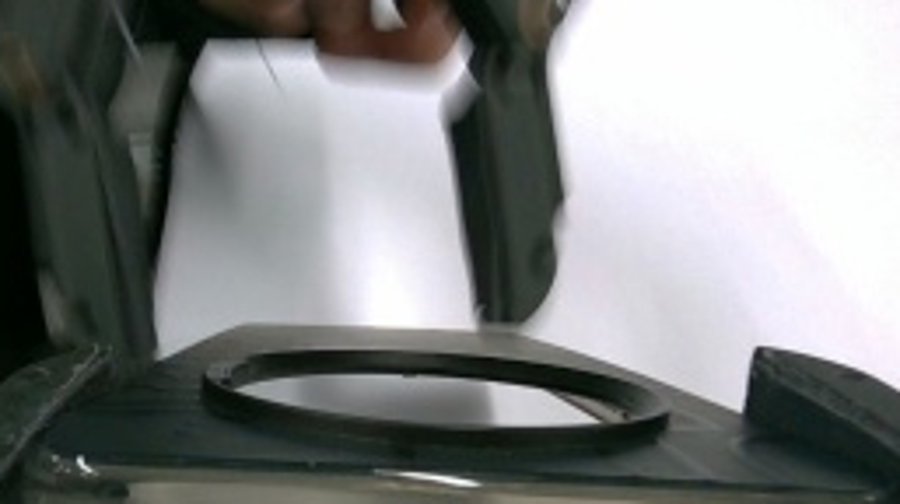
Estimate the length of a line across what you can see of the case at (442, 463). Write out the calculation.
Actual size ≈ 7.9 cm
Edge pixels: (37, 446), (880, 482)
Apparent size = √((880 − 37)² + (482 − 446)²) = 844 px
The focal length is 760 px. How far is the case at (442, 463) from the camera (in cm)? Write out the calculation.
Distance from the camera = focal length × actual size / apparent size = 760 × 7.9 / 844 = 7.1 cm
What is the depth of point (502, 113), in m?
0.101
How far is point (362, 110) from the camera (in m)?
0.338
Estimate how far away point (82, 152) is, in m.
0.107
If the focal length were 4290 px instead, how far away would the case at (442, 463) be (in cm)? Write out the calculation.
Distance from the camera = focal length × actual size / apparent size = 4290 × 7.9 / 844 = 40.2 cm
